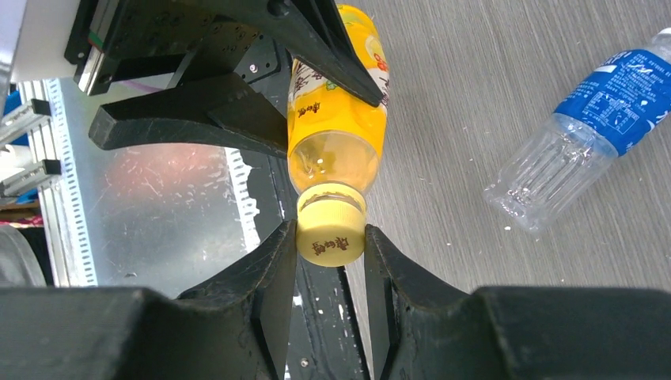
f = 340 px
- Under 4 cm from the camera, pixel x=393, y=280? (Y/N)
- N
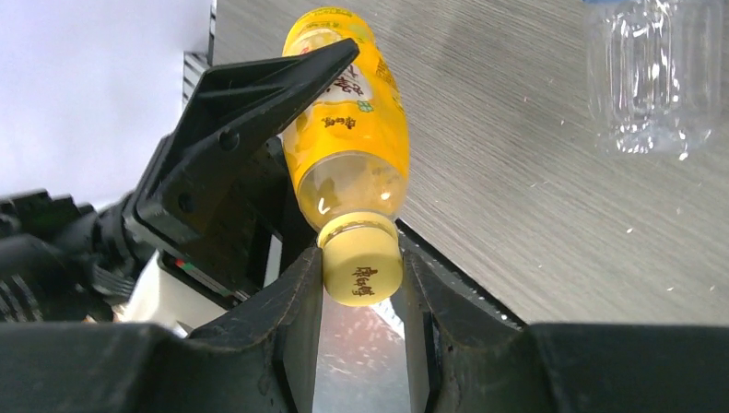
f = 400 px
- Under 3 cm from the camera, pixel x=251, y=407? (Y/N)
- N
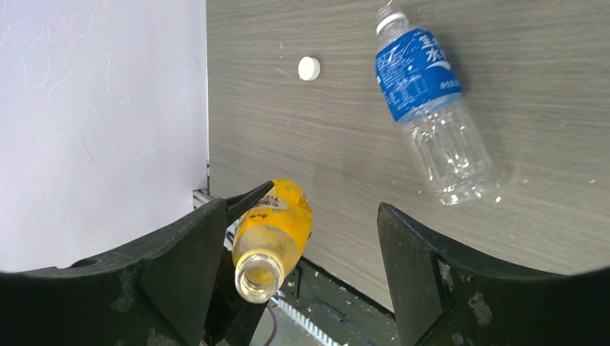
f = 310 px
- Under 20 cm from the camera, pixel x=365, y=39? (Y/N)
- N
